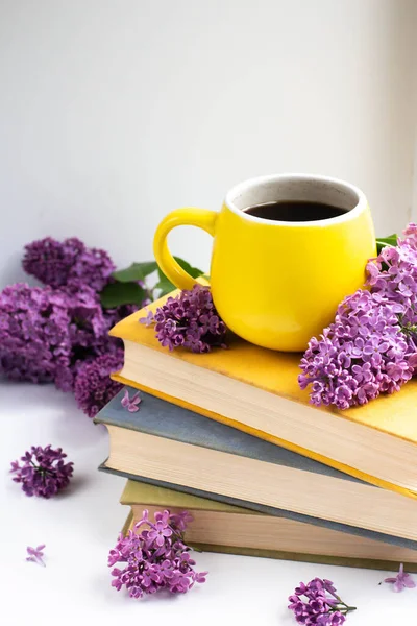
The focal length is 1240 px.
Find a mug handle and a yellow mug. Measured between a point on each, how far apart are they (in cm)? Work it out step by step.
Mug handle: pixel (163, 247), depth ≈ 73.9 cm
Yellow mug: pixel (279, 258), depth ≈ 67.1 cm
Gap in the image plane ≈ 6.6 cm
Depth gap = 73.9 − 67.1 = 6.8 cm
Total distance = √(gap in the image plane² + depth gap²) = √(6.6² + 6.8²) = 9.5 cm
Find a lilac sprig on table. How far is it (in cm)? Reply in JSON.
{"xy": [154, 557], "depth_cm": 70.3}
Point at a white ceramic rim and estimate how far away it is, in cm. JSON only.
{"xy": [301, 179], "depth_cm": 72.1}
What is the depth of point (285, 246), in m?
0.668
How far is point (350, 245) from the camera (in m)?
0.676
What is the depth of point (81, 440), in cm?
85.3
